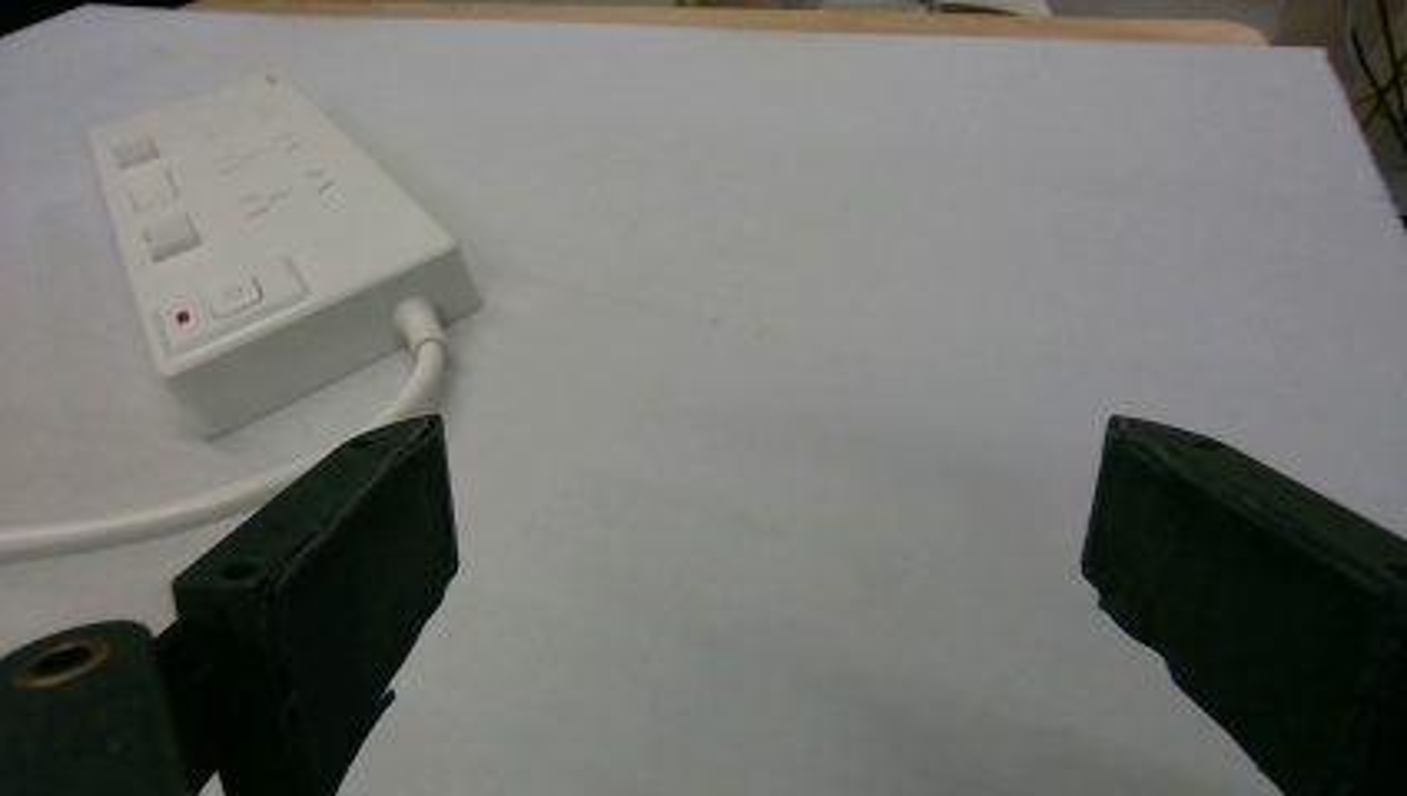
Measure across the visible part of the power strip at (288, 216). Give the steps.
True span ≈ 8.4 cm
Endpoints: (134, 294), (381, 171)
Span in the image = √((381 − 134)² + (294 − 171)²) = 276 px
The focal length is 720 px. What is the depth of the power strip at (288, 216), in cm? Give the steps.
Distance from the camera = focal length × true span ÷ span in the image = 720 × 8.4 ÷ 276 = 21.9 cm
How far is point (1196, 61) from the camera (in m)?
0.309
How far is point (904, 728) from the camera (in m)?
0.129
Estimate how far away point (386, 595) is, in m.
0.076
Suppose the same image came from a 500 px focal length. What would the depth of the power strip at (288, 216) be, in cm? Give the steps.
Distance from the camera = focal length × true span ÷ span in the image = 500 × 8.4 ÷ 276 = 15.2 cm
